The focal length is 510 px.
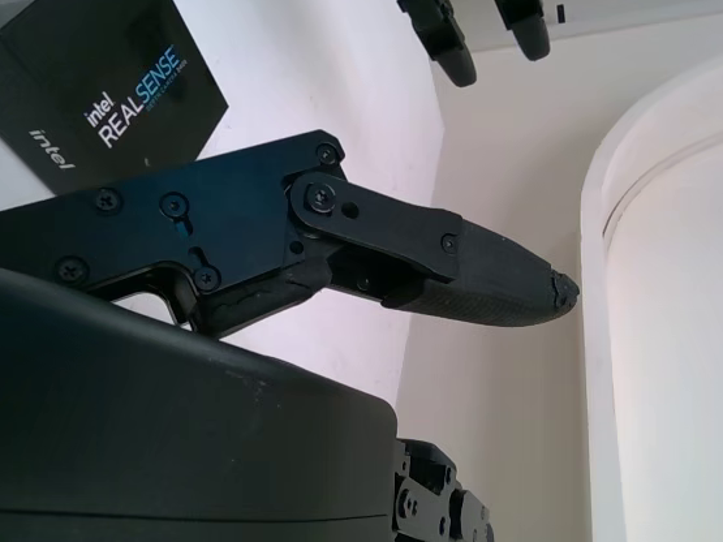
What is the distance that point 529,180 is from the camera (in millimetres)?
991

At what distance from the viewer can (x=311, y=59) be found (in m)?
0.481

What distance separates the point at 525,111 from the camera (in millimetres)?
1072

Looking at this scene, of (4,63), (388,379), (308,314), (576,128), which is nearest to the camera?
(4,63)

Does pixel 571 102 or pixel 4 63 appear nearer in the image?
pixel 4 63

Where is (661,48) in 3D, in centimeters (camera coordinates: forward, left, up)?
(101.4, -59.4, 44.0)

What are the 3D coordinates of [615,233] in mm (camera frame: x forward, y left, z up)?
(900, -446, 65)

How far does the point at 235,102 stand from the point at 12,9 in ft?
0.630

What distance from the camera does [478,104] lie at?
3.690ft

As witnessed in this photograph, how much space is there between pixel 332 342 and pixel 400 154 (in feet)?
1.122

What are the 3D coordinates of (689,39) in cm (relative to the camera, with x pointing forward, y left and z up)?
(99.4, -63.7, 44.9)

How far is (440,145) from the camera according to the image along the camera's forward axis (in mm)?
994

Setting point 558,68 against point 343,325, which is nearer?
point 343,325

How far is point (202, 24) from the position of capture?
1.091ft

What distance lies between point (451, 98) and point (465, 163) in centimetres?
20.0

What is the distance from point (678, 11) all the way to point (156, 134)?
3.883ft

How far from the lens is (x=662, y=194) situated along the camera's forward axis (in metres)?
0.911

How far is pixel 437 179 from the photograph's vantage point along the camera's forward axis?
1052 millimetres

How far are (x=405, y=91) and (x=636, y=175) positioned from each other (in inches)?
18.71

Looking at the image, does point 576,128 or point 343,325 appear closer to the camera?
point 343,325

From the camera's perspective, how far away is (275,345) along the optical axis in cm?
42.1

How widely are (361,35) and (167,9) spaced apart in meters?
0.396

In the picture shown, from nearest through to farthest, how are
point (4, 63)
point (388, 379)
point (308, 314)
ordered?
point (4, 63), point (308, 314), point (388, 379)
